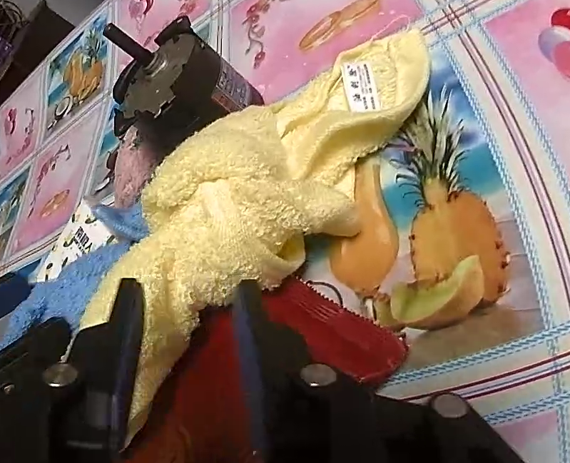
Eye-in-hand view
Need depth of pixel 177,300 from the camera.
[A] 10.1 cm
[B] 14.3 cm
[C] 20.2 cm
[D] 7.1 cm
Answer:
B
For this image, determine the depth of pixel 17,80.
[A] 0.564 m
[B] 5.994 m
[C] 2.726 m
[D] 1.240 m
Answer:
D
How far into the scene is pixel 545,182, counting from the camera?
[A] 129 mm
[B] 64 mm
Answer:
A
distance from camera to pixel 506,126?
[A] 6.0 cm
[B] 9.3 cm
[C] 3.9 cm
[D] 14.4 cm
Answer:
D
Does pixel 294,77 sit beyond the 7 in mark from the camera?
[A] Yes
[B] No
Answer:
A
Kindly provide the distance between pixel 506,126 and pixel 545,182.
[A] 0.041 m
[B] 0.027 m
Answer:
B
